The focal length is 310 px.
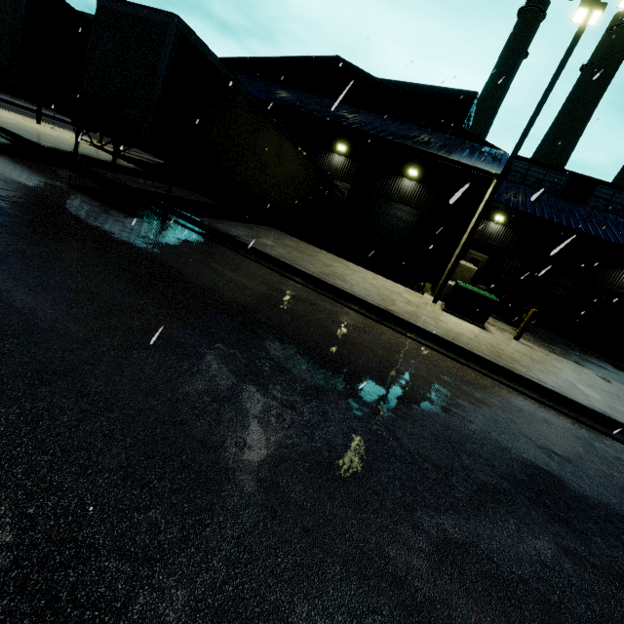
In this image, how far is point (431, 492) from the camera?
9.87 ft

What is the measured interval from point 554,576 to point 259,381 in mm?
3174

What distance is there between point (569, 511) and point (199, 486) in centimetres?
409

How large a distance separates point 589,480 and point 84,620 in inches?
229

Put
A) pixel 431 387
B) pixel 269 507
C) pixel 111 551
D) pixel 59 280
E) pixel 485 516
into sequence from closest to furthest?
pixel 111 551, pixel 269 507, pixel 485 516, pixel 59 280, pixel 431 387

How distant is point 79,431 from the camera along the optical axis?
227cm

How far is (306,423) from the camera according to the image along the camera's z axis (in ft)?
10.7

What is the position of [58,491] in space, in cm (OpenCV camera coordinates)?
(-152, 108, 187)

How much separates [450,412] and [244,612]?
3876 millimetres

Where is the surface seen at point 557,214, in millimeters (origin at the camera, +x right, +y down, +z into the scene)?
(14466, -5723, 18406)

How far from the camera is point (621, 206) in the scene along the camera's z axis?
23.0 m

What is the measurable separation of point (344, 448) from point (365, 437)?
38cm

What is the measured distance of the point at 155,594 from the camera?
161cm

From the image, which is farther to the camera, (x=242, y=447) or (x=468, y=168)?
(x=468, y=168)

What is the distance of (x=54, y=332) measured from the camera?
3109 mm

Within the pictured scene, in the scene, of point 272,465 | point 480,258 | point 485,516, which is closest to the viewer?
point 272,465

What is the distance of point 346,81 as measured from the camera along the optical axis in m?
20.0

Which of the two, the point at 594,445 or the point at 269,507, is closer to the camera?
the point at 269,507

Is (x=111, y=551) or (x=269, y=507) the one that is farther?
(x=269, y=507)

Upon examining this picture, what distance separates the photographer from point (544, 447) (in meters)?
4.79

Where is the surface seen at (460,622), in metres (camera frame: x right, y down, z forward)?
(0.97, 2.02, 2.03)

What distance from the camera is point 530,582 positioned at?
2.50m

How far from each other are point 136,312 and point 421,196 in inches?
766
